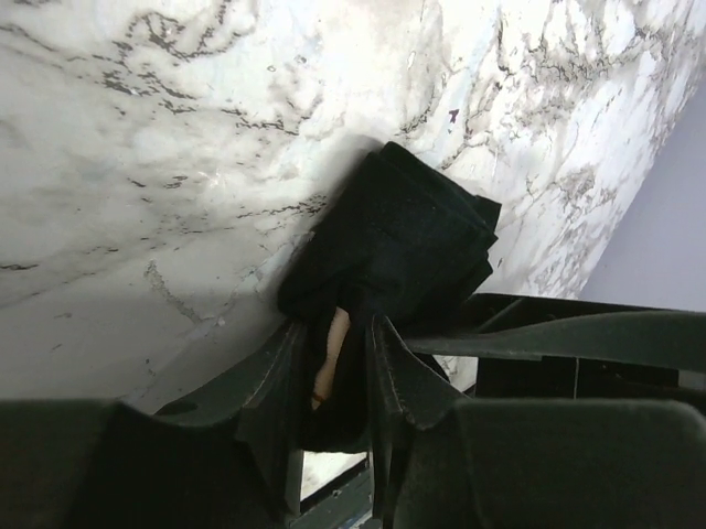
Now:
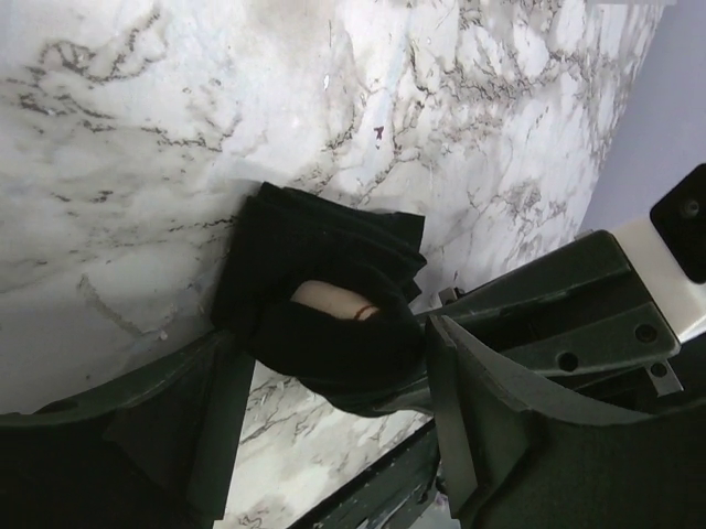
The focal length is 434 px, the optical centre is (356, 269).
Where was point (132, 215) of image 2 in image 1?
[204, 201]
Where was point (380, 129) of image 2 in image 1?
[454, 112]
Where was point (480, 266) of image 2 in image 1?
[524, 252]
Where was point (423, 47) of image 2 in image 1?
[512, 23]
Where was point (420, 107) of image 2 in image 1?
[498, 88]
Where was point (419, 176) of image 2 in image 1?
[484, 162]
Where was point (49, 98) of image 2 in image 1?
[133, 76]
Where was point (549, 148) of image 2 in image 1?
[613, 133]
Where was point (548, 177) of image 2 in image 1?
[605, 164]
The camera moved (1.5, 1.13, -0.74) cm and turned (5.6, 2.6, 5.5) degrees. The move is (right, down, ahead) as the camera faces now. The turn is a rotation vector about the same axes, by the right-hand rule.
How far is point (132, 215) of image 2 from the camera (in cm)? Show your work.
Match in image 1: (204, 201)
Lens distortion: small
Corrected for the turn = (204, 201) rotated by (-5.6, -2.6, -5.5) degrees = (179, 259)
Disparity in x = 179 − 132 = 47 px
Pixels from centre = 179 − 356 = -177 px
Depth = (focal length × move right − pixels from centre × move ahead) / disparity = (434 × 1.5 − (-177) × (-0.74)) / 47 = (651 − 130.98) / 47 = 520.02 / 47 = 11.1 cm
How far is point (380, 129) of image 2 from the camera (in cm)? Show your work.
Match in image 1: (454, 112)
Lens distortion: small
Corrected for the turn = (454, 112) rotated by (-5.6, -2.6, -5.5) degrees = (418, 152)
Disparity in x = 418 − 380 = 38 px
Pixels from centre = 418 − 356 = 62 px
Depth = (focal length × move right − pixels from centre × move ahead) / disparity = (434 × 1.5 − 62 × (-0.74)) / 38 = (651 − (-45.88)) / 38 = 696.88 / 38 = 18.3 cm
